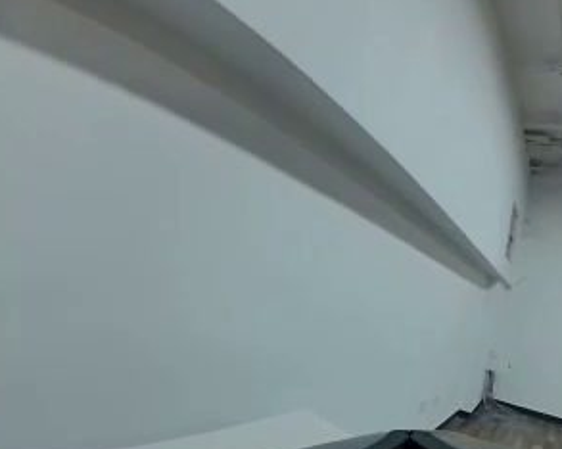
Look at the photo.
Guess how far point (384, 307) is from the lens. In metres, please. Roughly 1.152m
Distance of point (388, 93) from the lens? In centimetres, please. Roughly 82.7cm
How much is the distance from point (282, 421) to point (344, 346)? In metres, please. Roughly 0.501m
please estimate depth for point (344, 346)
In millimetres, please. Roughly 999mm
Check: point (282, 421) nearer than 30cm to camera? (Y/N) N
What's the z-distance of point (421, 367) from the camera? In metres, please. Roughly 1.404m
